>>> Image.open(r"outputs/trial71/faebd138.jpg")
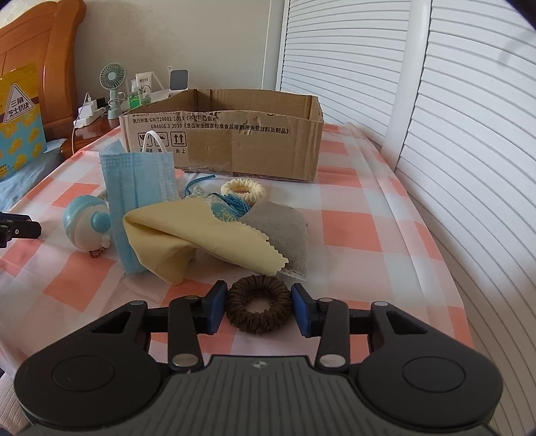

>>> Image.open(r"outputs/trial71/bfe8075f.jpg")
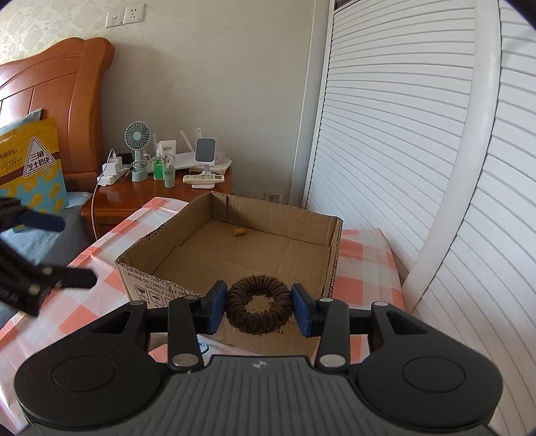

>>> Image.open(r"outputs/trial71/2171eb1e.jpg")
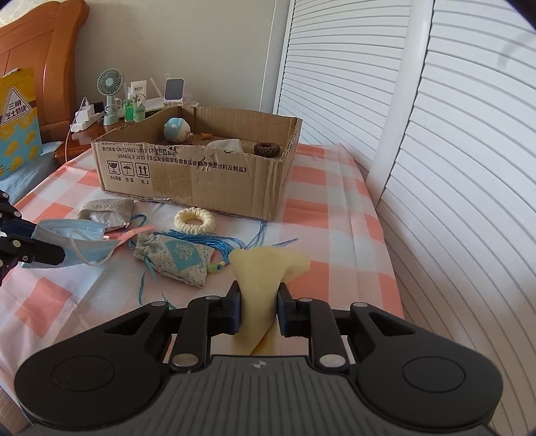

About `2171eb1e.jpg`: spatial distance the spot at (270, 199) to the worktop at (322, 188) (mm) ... 137
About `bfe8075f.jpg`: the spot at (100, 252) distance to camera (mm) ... 388
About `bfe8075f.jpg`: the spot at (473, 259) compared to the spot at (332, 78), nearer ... spot at (473, 259)
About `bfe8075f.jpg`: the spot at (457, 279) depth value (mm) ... 267
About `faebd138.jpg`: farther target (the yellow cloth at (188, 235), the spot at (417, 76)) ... spot at (417, 76)
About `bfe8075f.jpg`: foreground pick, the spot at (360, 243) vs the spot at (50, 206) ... spot at (360, 243)
